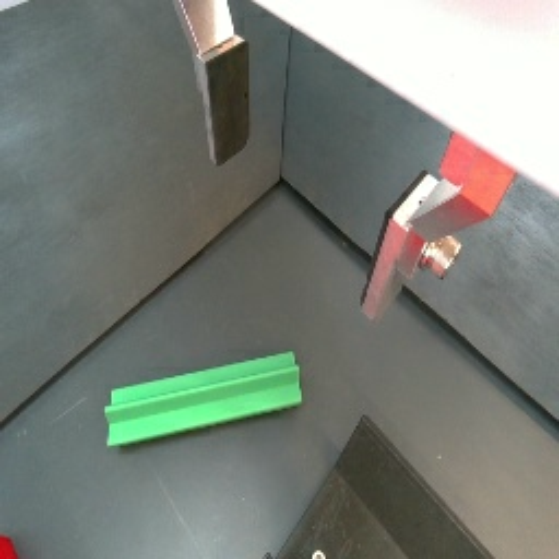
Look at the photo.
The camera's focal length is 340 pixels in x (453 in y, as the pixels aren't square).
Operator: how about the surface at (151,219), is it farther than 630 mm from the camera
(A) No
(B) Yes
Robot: A
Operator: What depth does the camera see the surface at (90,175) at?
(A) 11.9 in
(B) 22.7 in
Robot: A
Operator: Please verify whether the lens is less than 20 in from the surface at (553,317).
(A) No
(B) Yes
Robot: B
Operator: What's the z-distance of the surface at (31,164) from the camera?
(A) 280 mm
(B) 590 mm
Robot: A
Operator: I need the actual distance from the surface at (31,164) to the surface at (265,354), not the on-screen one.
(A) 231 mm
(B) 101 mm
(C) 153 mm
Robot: A
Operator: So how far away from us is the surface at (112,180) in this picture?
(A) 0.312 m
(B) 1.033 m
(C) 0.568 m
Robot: A
